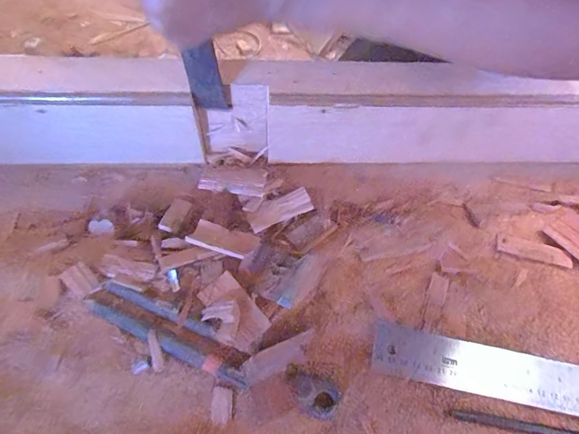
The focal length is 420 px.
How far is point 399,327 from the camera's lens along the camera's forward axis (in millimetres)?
358

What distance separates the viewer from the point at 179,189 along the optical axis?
0.445 m

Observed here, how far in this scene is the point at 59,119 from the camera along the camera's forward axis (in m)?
0.370

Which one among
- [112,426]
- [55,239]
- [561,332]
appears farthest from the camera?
[55,239]

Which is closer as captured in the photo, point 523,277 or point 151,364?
point 151,364

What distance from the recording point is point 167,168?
1.487 ft

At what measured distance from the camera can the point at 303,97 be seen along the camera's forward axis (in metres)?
0.360

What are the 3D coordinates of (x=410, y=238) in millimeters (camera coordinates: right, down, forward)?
(122, 21, 419)

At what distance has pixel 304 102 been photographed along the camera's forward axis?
0.360 m

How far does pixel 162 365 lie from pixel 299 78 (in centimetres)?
26.3

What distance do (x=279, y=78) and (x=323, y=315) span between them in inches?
8.10

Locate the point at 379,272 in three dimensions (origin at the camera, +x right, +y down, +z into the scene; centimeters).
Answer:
(8.4, 5.2, 39.4)

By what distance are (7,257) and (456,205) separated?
446 mm

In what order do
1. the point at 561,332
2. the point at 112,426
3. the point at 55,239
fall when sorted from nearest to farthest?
the point at 112,426
the point at 561,332
the point at 55,239

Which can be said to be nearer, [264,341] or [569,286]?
[264,341]

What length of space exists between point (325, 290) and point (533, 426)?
7.54 inches

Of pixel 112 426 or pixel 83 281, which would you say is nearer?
pixel 112 426

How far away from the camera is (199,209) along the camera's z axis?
1.412 ft

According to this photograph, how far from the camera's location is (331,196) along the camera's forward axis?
0.442 m

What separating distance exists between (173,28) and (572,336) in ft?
1.275

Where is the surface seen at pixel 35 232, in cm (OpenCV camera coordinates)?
(-24.6, 1.5, 41.5)

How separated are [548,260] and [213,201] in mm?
335

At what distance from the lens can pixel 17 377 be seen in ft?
1.113
